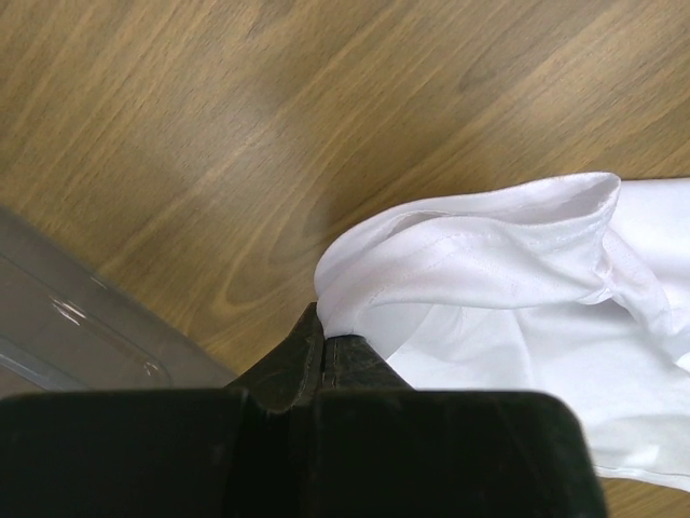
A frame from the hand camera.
Estimate the extra distance from the camera to point <644, 412> compared with point <577, 57>. [inches] Format: JSON Answer: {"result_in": 3}
Between point <492, 37> and point <321, 201>, which is nearer the lens? Format: JSON Answer: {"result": "point <492, 37>"}
What is the distance between the camera and point <266, 389>? [inches] Format: JSON Answer: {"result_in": 3}
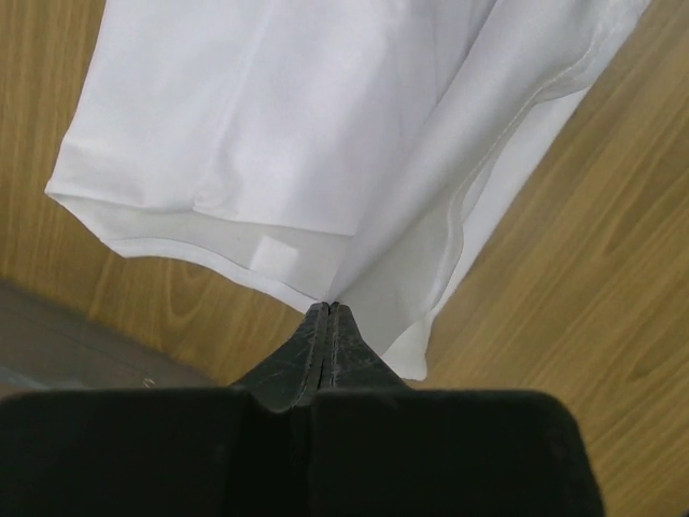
Between point <89, 371> and point <671, 26>, which is nearer the lens? Format: JSON Answer: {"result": "point <671, 26>"}
What is the distance between the camera and point <642, 298>? [inches] Format: JSON Answer: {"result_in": 10}
